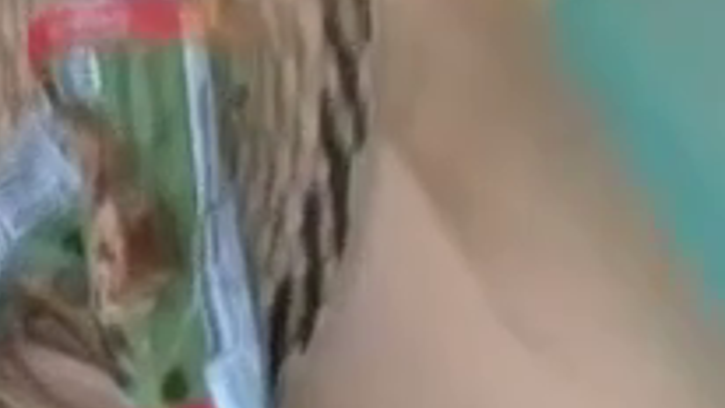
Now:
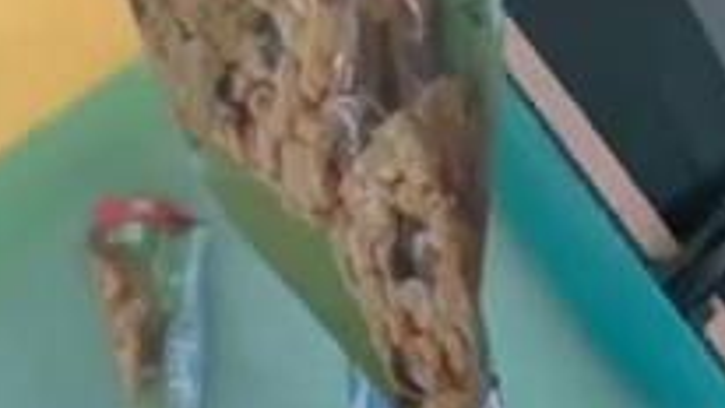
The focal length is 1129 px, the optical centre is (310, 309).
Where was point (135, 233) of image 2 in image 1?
out of view
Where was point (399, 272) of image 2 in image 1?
moved
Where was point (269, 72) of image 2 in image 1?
out of view
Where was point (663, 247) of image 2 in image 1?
out of view
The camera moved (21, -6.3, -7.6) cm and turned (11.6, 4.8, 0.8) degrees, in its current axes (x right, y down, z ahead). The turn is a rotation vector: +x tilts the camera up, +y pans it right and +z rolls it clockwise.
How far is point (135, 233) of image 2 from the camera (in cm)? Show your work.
Same point in image 1: out of view, so can't triangulate
Estimated depth ~ 35.2 cm
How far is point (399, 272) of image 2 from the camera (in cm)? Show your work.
Same point in image 1: it moved, so can't triangulate
Estimated depth ~ 9.7 cm
